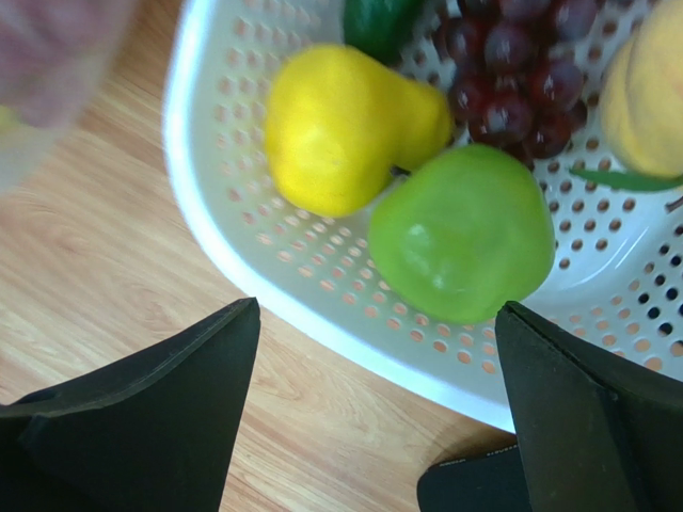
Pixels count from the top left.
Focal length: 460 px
### Could you estimate how far the apple @ (462, 236) is from the camera?
A) 0.239 meters
B) 0.121 meters
C) 0.170 meters
C)

### how far away is the spot at pixel (34, 194) from the camera in this shot
A) 0.324 meters
B) 0.622 meters
C) 1.192 meters
A)

### From this vantage point, how far off is the spot at pixel (391, 234)?
A) 0.187 meters
B) 0.744 meters
C) 0.373 meters
D) 1.483 meters
A)

### For this image, is the spot at pixel (11, 298) less than 0.15 meters away from the camera?
A) Yes
B) No
B)

### Depth reading at the spot at pixel (552, 241)?
A) 0.329 meters
B) 0.053 meters
C) 0.179 meters
D) 0.098 meters
C)

### I need the actual distance from the spot at pixel (11, 298) to the apple @ (462, 236), not the on-screen one.
A) 0.664 meters
B) 0.349 meters
C) 0.184 meters
D) 1.261 meters
B)

### Is the spot at pixel (161, 420) at less than 0.045 meters from the camera?
A) Yes
B) No
B)

### ok so the spot at pixel (25, 335) and the spot at pixel (153, 368), which one is further away from the camera in this shot
A) the spot at pixel (153, 368)
B) the spot at pixel (25, 335)
B)

